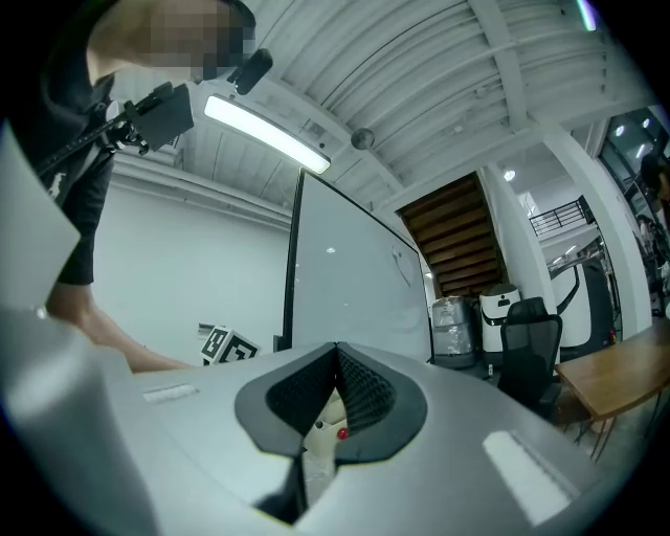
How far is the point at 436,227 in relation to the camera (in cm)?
228.1

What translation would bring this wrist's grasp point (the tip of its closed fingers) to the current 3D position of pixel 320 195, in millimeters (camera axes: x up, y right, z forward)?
(339, -56, 491)

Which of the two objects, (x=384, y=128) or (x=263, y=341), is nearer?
(x=384, y=128)

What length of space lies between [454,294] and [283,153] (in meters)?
3.563

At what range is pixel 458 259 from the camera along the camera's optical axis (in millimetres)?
2467

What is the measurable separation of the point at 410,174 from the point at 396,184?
289mm

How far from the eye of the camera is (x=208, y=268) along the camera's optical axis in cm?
163.2

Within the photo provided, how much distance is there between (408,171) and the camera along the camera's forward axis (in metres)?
1.732

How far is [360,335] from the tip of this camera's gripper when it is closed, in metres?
0.519

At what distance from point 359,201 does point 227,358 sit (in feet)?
8.107

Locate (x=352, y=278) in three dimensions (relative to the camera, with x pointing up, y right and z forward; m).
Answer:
(-0.047, 0.062, 0.619)

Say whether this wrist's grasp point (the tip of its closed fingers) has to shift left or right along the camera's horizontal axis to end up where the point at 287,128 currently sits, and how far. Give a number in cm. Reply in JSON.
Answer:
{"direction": "left", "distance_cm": 47.7}

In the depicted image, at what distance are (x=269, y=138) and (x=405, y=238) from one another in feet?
8.818

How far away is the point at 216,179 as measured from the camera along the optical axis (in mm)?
1686

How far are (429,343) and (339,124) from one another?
2.059 m

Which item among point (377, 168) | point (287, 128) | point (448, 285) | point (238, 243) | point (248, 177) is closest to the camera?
point (287, 128)

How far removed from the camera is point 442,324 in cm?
201.4

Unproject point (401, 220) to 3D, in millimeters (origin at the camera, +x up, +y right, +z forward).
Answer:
(745, 1034, 2370)

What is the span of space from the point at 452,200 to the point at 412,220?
67.7 centimetres

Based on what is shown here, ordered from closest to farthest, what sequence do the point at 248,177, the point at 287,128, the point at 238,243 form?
1. the point at 287,128
2. the point at 248,177
3. the point at 238,243

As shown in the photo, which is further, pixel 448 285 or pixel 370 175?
pixel 448 285

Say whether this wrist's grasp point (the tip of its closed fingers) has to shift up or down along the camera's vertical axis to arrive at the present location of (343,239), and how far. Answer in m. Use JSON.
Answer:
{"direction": "up", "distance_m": 0.166}

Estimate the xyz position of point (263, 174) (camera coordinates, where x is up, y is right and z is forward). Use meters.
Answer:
(1.174, -0.926, 1.734)

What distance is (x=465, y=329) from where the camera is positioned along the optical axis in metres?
1.735

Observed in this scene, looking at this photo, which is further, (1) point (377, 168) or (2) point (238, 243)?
(2) point (238, 243)

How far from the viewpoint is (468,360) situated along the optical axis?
1566mm

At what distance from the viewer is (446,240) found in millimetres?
2318
